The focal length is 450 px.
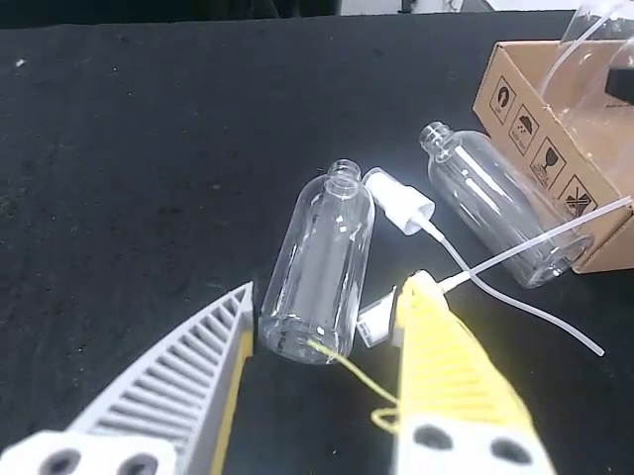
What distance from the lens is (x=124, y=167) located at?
12.27 inches

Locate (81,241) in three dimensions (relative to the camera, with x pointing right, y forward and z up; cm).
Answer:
(-13.1, 26.7, -0.7)

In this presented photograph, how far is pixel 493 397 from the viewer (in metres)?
0.087

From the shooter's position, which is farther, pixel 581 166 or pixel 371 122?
pixel 371 122

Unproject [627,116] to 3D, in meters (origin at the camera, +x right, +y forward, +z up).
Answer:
(0.248, 0.345, 0.088)

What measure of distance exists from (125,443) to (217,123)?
0.994ft

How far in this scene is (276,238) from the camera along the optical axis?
272 mm

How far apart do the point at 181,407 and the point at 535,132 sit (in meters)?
0.278

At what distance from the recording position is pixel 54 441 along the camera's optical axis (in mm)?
72

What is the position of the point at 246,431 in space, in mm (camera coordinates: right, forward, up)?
(-25, 197, -88)

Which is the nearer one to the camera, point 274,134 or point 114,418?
point 114,418

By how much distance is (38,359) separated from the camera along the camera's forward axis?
218 millimetres

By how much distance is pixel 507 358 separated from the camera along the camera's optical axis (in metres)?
0.222

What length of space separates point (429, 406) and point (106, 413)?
6.2 cm

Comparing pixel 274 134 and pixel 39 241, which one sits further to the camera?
pixel 274 134

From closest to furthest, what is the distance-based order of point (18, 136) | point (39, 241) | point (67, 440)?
point (67, 440) < point (39, 241) < point (18, 136)

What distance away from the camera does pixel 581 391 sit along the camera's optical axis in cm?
21.2

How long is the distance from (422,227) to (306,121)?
13.9 cm

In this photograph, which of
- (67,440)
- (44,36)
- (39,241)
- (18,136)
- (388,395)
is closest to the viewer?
(67,440)

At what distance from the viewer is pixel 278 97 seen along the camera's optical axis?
0.375 metres

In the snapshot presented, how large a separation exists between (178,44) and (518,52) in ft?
0.974

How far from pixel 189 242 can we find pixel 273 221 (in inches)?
2.08

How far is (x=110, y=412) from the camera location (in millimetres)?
84
